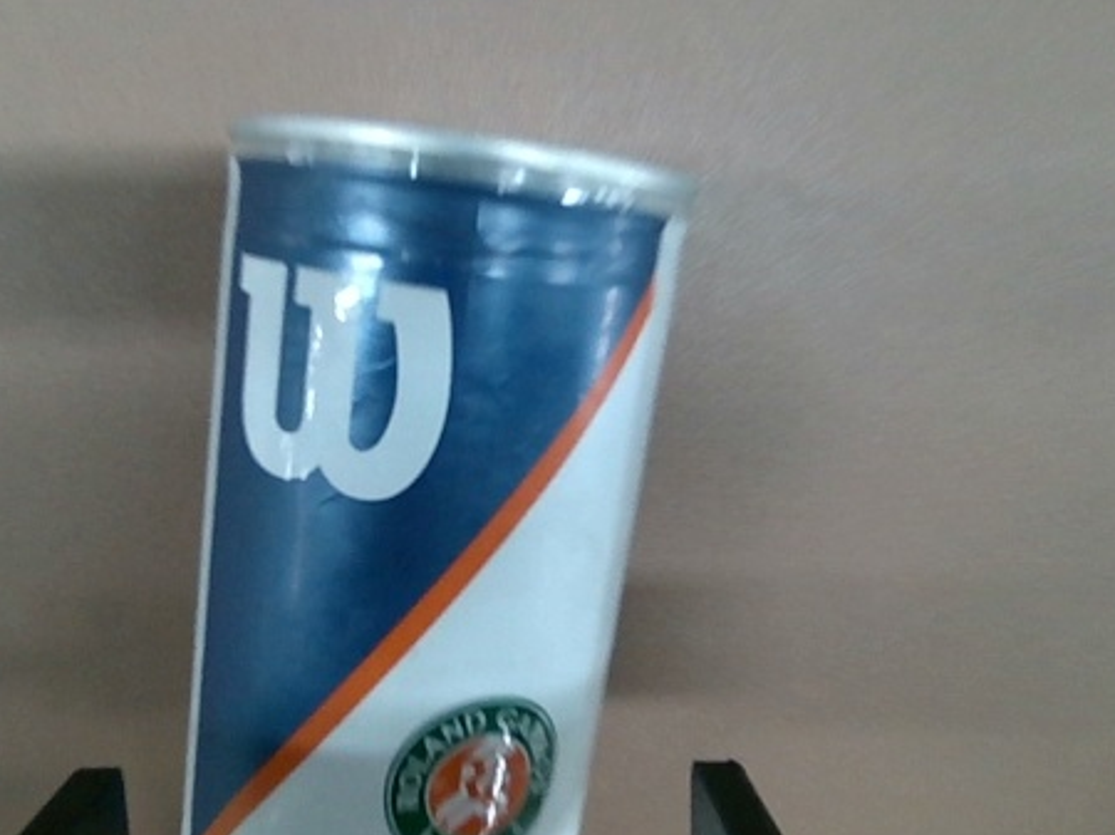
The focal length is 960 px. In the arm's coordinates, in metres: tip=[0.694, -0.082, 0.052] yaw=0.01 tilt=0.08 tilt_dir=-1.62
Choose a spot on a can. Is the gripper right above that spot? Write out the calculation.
Can: at (444, 328)
Going straight down, the gripper lands at: (411, 781)
Error right in the image ~ 0.008 m
Error up in the image ~ 0.080 m
Image right, in the arm's axes = (cos(yaw), sin(yaw)) = (cos(0.01), sin(0.01)) = (1.000, 0.010)
Image up, in the arm's axes = (-sin(yaw), cos(yaw)) = (-0.010, 1.000)
Move = error right * image right + error up * image up = 0.008 * (1.000, 0.010) + 0.080 * (-0.010, 1.000) = (0.007, 0.080) m
Goal = tip + move = (0.694, -0.082) + (0.007, 0.080) = (0.701, -0.002) m
Length of the move = sqrt(0.007**2 + 0.080**2) = 0.080 m
Lined up (within 0.02 m)? 0.080 >= 0.02, so no
